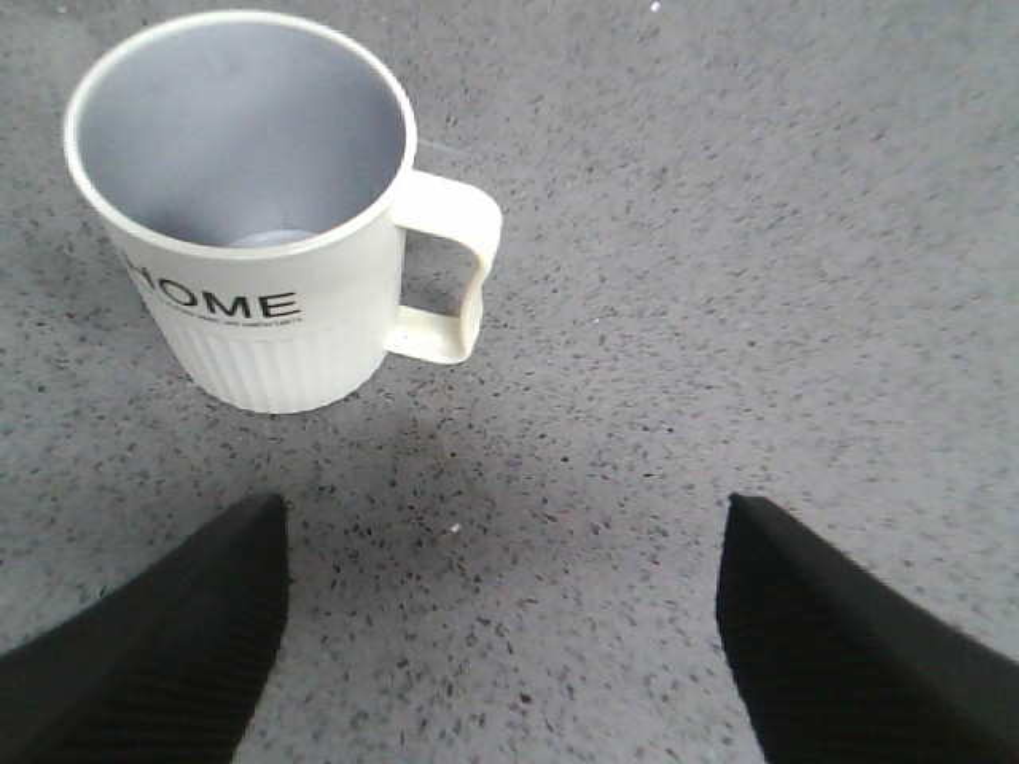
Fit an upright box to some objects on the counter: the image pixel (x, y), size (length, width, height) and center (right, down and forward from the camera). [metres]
white mug: [250, 174], [0.096, 0.083, 0.096], [-0.065, -0.045, 0.240] m

